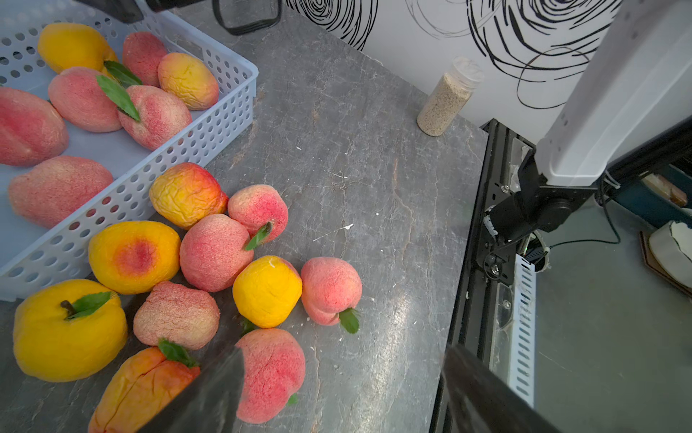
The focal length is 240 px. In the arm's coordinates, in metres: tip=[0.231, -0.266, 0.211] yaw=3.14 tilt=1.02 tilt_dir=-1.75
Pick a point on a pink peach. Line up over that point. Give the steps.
Pink peach: at (271, 374)
Where the gripper would land: (300, 362)
Gap right in the image ≈ -0.024 m
Gap up in the image ≈ -0.008 m
Image right, in the arm's axes = (cos(yaw), sin(yaw)) = (cos(3.14), sin(3.14)) = (-1.000, 0.002)
Image up, in the arm's axes = (-sin(yaw), cos(yaw)) = (-0.002, -1.000)
Move = gap right × image right + gap up × image up = -0.024 × (-1.000, 0.002) + (-0.008) × (-0.002, -1.000) = (0.024, 0.008) m
Goal = tip + move = (0.231, -0.266) + (0.024, 0.008) = (0.255, -0.258) m
Distance to move = √(0.024² + 0.008²) = 0.025 m
Lined up already (within 0.02 m)? 0.025 ≥ 0.02, so no
